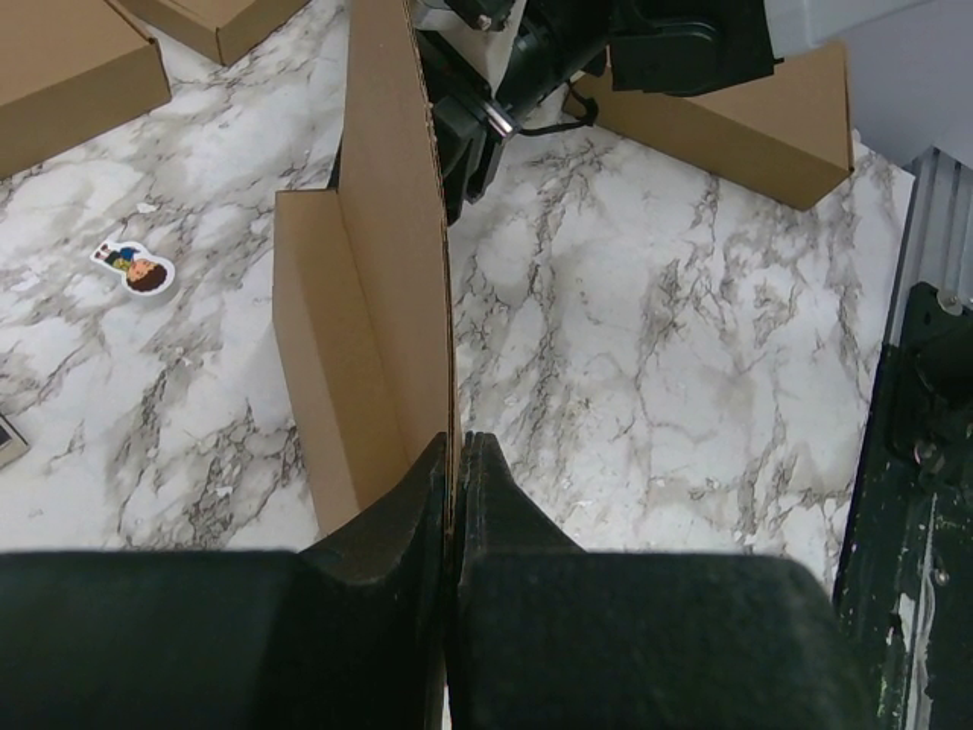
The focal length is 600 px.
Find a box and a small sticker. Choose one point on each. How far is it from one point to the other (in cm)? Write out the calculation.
Box: pixel (82, 72), depth: about 37.3 cm
Small sticker: pixel (146, 274), depth: about 37.0 cm
Gap in the image plane: about 13.6 cm
Depth gap = 37.3 - 37.0 = 0.3 cm
Straight-line distance = sqrt(gap in the image plane^2 + depth gap^2) = sqrt(13.6^2 + 0.3^2) = 13.6 cm
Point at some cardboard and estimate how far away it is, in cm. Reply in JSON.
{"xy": [776, 136], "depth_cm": 51.6}
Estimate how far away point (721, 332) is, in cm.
49.6
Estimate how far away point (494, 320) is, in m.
0.44
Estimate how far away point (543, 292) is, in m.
0.46
